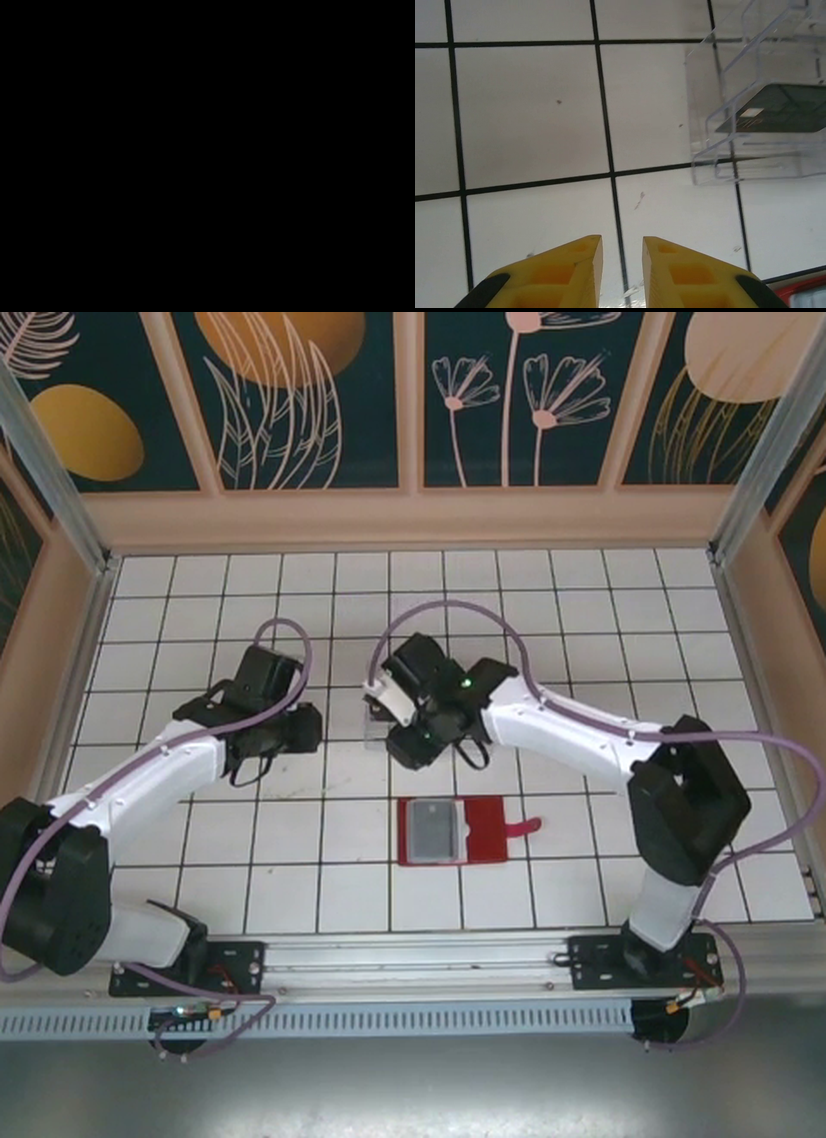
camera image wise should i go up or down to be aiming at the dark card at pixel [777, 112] up
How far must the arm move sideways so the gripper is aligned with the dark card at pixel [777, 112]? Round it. right: 10cm
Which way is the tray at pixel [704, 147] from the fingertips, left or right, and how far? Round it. right: 6cm
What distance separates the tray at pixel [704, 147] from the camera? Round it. 20cm
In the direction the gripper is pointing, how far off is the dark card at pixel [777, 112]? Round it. 8cm
